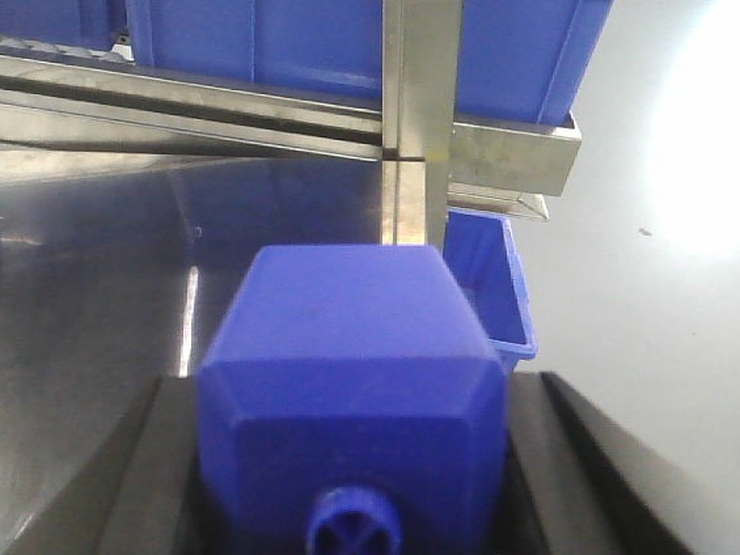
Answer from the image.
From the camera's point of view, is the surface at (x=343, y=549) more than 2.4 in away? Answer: yes
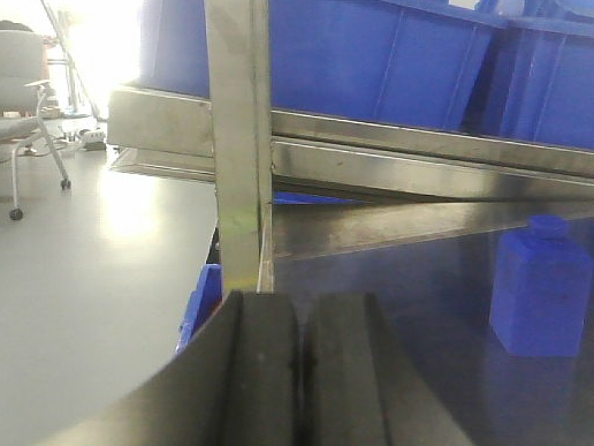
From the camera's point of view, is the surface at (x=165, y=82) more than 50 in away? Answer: no
